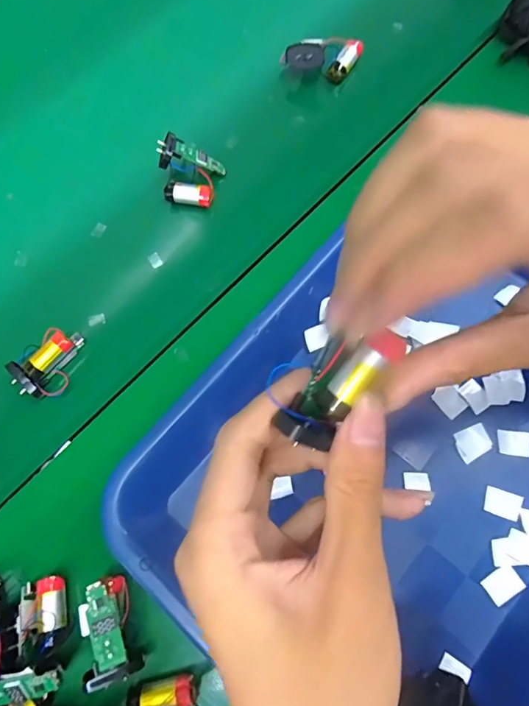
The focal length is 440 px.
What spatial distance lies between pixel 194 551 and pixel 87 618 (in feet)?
0.50

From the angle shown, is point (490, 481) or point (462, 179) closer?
point (462, 179)

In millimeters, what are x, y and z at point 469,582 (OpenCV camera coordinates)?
(120, 135, 257)

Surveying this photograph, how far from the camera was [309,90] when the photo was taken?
402 millimetres

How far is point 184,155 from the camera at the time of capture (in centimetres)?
34.7

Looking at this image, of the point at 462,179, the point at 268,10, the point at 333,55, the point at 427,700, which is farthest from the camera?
the point at 268,10

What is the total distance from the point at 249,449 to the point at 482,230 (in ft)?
0.32

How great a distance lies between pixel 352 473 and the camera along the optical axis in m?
0.15

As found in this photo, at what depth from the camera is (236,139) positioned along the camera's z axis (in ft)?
1.25

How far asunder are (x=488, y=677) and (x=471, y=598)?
0.131 feet

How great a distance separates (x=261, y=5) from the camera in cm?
45.2

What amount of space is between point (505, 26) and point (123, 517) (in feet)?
1.59

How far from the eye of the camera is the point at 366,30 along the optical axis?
40.0 cm

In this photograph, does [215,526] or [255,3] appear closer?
[215,526]

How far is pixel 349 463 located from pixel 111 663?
0.20m

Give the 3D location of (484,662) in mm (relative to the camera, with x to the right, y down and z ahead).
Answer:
(124, 175, 247)

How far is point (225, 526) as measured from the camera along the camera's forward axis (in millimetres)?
141

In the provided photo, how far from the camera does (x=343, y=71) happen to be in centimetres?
38.0

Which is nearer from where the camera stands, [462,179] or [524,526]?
[462,179]

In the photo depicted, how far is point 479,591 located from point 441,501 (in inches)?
2.06

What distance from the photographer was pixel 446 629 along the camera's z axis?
0.25m

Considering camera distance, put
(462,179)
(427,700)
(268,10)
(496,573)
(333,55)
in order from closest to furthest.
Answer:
1. (462,179)
2. (427,700)
3. (496,573)
4. (333,55)
5. (268,10)

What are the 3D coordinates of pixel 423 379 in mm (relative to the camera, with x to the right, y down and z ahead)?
(55, 9, 152)
